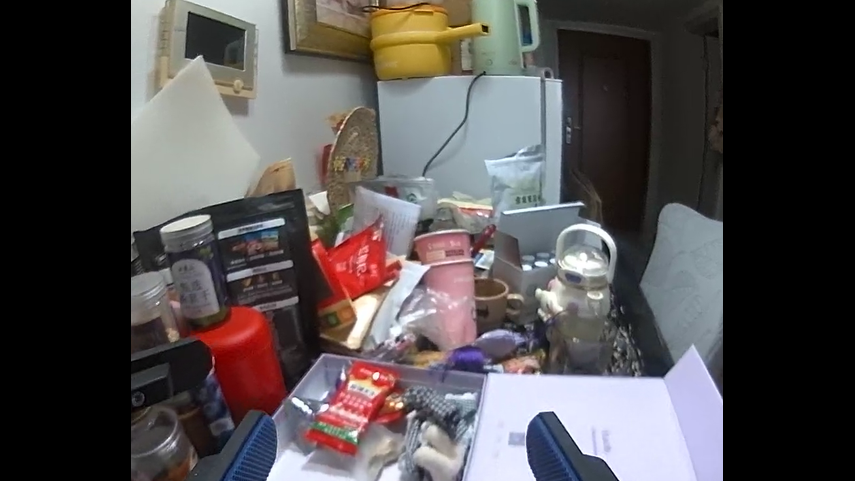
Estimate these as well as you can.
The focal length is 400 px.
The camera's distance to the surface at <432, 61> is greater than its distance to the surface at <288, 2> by 30.5cm.
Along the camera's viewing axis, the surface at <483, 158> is 109.2cm out.
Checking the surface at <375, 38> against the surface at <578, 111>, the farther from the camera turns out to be the surface at <578, 111>.
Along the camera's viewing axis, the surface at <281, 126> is 81.1cm out.
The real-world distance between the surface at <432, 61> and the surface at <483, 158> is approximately 30.4cm.
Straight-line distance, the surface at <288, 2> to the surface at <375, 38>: 34.0cm.
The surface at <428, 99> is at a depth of 107.7cm.
